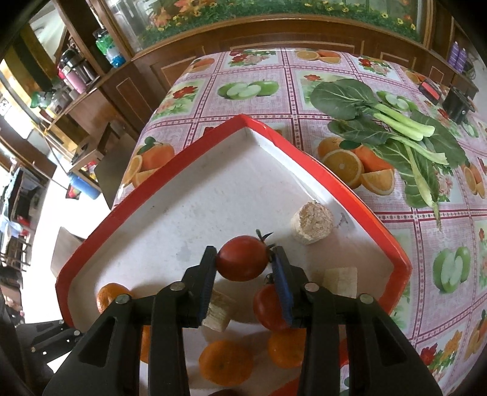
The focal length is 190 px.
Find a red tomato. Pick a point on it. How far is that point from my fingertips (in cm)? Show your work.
Where the fingertips would meet: pixel (243, 254), depth ~ 12.9 cm
Red tomato: pixel (242, 259), depth ~ 10.3 cm
Ahead = object depth - fingertip depth = 10.3 - 12.9 = -2.6 cm
Right of the fingertips ~ -0.1 cm
Down from the fingertips ~ -0.5 cm
Straight-line distance = sqrt(ahead**2 + right**2 + down**2) = sqrt((-2.6)**2 + (-0.1)**2 + (-0.5)**2) = 2.6 cm
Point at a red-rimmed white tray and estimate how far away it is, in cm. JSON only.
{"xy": [240, 179], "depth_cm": 16.5}
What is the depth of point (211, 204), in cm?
16.0
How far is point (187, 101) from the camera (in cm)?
23.5
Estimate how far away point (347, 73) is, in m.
0.212
